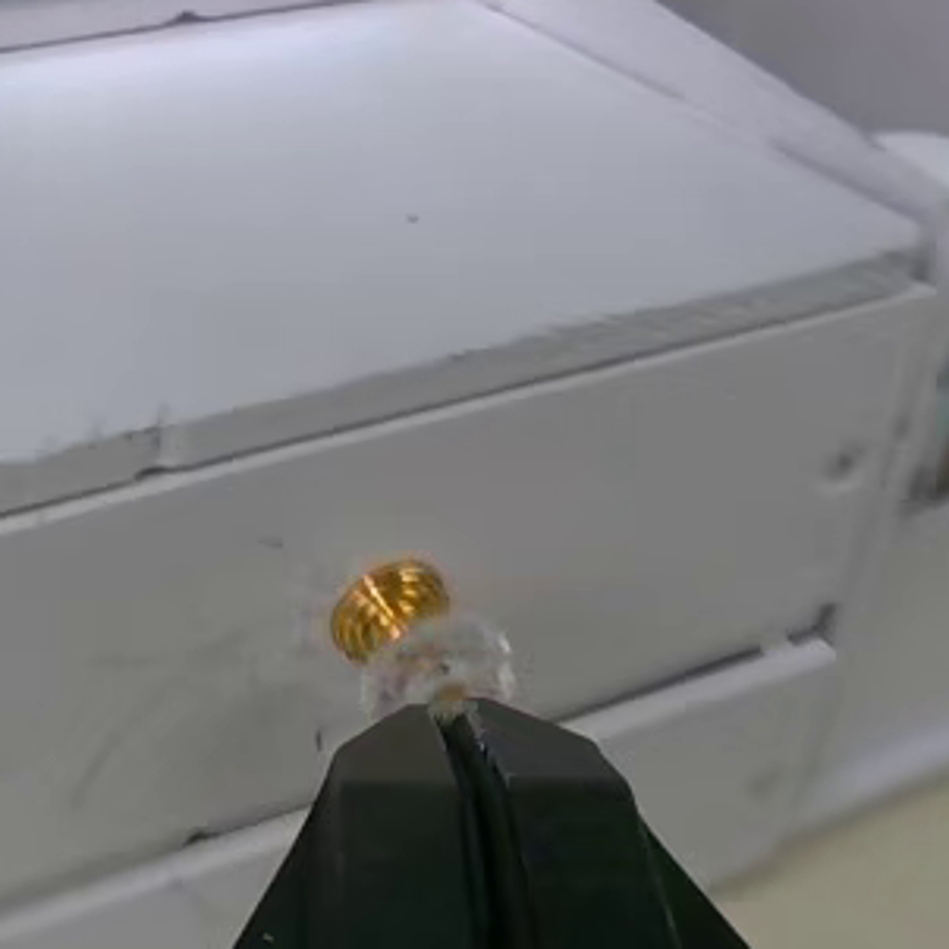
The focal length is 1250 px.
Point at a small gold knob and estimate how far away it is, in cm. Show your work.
Position in the image: (400, 595)
Edge pixels: (335, 638), (438, 572)
Apparent size = sqrt((438 - 335)**2 + (638 - 572)**2) = 122 px
Physical size ~ 1.4 cm
Distance = focal length * physical size / apparent size = 1250 * 1.4 / 122 = 14.3 cm
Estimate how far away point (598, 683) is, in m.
0.16
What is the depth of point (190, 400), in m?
0.12
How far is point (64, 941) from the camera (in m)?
0.15
